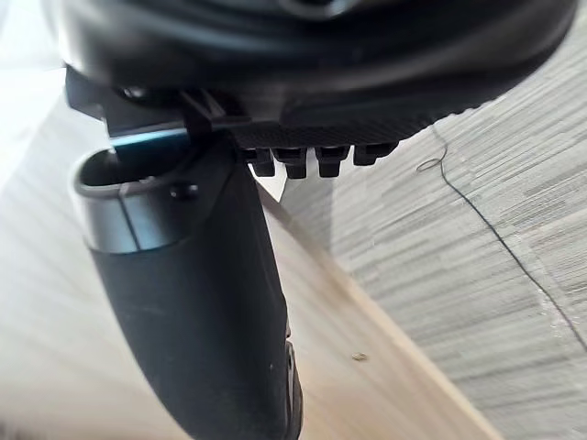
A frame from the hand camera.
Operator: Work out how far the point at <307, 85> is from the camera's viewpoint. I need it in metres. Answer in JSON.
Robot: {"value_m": 0.047}
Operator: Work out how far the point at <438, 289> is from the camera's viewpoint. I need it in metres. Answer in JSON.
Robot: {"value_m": 0.882}
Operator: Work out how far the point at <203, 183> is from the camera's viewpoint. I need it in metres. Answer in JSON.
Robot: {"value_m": 0.053}
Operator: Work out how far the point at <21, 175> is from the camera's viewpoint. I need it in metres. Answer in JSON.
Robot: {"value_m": 0.109}
